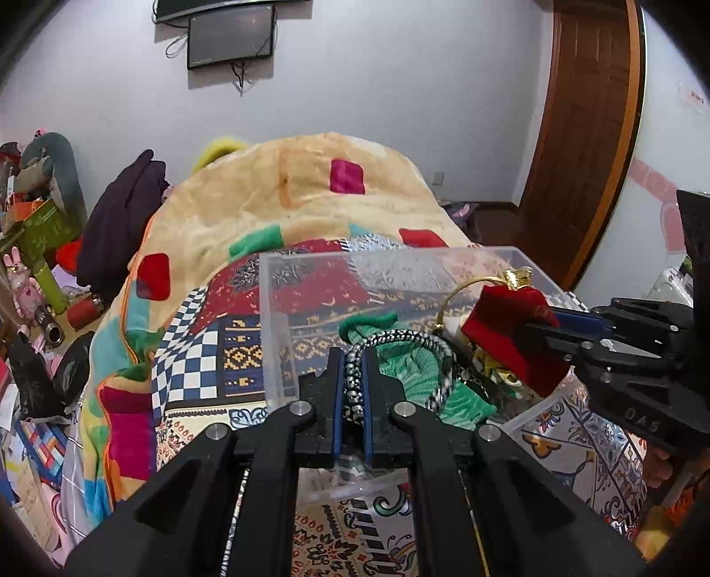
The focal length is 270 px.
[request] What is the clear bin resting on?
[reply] A colourful patterned cloth
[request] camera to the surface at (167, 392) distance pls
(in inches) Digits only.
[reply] 6.7
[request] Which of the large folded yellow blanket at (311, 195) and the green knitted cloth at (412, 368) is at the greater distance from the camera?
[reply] large folded yellow blanket
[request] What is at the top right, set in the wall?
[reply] A wooden door
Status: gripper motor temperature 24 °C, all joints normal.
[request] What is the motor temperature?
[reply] 24 °C
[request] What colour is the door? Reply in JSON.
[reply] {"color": "brown"}
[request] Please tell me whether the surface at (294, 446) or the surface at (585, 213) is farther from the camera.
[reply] surface at (585, 213)
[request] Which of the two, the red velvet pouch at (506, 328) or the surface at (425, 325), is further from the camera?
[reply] surface at (425, 325)
